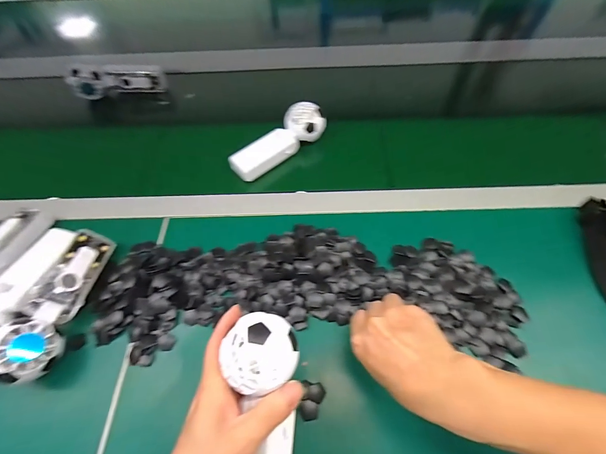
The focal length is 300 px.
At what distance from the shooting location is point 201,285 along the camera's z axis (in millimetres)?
380

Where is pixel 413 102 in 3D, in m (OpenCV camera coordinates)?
(0.465, -0.525, 1.274)

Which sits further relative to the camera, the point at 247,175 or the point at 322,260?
the point at 247,175

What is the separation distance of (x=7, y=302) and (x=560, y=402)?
52.3 cm

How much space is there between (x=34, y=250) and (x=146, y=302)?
161mm

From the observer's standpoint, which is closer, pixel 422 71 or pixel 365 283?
pixel 365 283

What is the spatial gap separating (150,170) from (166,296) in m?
0.376

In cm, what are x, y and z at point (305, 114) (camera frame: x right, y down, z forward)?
(0.3, -18.2, 49.2)

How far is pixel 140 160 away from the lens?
619 mm

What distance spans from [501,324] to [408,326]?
0.160 m

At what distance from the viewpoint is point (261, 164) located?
0.477 m

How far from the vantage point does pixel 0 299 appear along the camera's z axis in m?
0.344

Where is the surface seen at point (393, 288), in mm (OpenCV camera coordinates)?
(109, 75, 366)

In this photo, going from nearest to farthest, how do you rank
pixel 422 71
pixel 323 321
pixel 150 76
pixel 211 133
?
pixel 323 321 → pixel 150 76 → pixel 211 133 → pixel 422 71

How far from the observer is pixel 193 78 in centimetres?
69.8

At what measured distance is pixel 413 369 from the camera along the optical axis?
24.2 cm

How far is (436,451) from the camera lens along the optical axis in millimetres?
310

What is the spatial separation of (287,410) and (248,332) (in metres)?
0.065

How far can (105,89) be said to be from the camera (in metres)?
0.605

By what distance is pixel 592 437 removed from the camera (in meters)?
0.186

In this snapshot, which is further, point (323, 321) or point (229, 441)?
point (323, 321)

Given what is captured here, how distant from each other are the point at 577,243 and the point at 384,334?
1.066 ft

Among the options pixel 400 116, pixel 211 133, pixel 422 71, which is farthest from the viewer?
pixel 400 116
